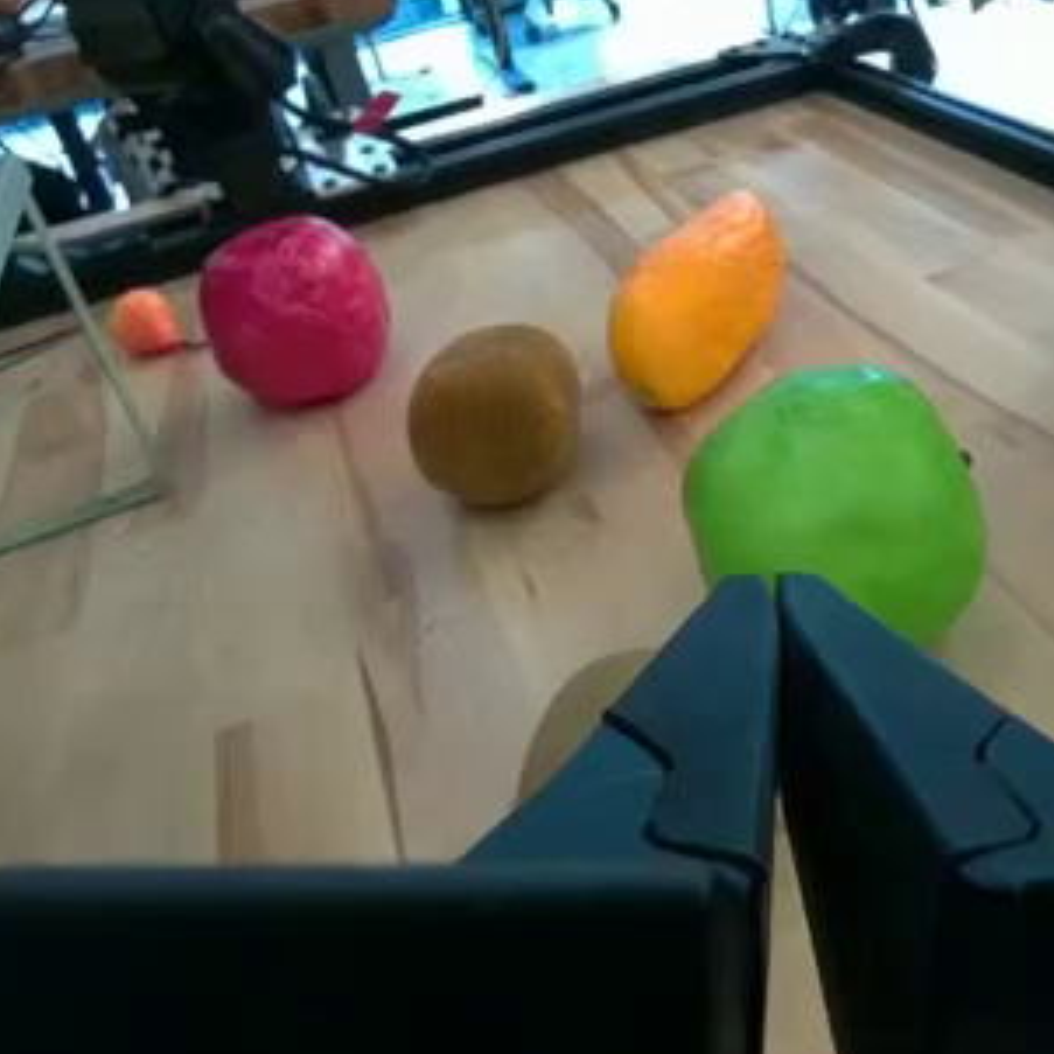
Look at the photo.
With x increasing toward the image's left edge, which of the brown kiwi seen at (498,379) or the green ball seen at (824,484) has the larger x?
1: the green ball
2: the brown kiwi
2
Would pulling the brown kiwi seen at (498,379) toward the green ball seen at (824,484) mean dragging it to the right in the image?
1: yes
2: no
1
